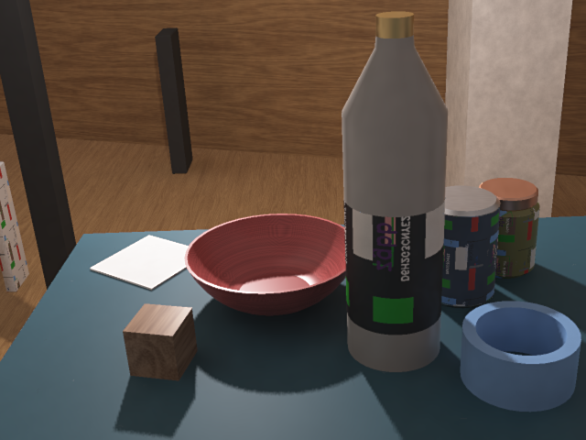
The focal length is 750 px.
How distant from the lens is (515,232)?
79.6 cm

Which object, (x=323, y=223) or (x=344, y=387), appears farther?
(x=323, y=223)

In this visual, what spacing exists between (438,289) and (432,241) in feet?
0.17

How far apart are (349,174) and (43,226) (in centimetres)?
151.6

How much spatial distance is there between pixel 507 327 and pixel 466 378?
2.81 inches

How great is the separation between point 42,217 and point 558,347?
1.58m

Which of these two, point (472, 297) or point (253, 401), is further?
point (472, 297)

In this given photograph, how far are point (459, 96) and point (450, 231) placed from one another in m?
1.94

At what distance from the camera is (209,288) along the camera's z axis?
742mm

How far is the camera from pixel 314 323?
76.4 centimetres

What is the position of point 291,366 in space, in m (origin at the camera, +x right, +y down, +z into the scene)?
(-0.001, 0.136, 0.699)

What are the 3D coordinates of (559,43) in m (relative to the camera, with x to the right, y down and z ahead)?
(0.835, -0.552, 2.344)

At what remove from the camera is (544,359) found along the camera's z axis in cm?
60.8

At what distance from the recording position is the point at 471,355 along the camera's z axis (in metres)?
0.64

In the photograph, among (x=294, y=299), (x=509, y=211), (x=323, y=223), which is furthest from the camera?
(x=323, y=223)

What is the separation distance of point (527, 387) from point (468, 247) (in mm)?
170

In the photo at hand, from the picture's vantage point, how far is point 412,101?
0.59 m

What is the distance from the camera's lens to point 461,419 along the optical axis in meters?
0.62

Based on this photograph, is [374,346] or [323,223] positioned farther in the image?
[323,223]

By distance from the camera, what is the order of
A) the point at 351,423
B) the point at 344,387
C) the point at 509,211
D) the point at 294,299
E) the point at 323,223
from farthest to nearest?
the point at 323,223
the point at 509,211
the point at 294,299
the point at 344,387
the point at 351,423

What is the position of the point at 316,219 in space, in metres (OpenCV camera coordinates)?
(0.027, -0.001, 0.866)

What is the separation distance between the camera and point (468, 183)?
2547 mm

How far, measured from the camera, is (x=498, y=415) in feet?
2.04
